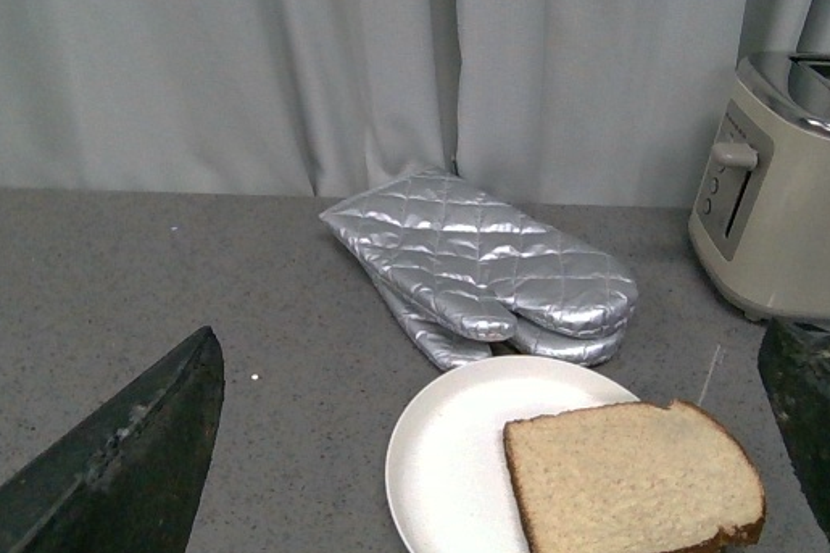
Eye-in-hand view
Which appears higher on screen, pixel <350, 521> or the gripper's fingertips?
The gripper's fingertips

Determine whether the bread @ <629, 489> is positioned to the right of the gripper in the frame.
Yes

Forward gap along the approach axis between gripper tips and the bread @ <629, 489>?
0.169 m

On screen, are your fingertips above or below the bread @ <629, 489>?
Above

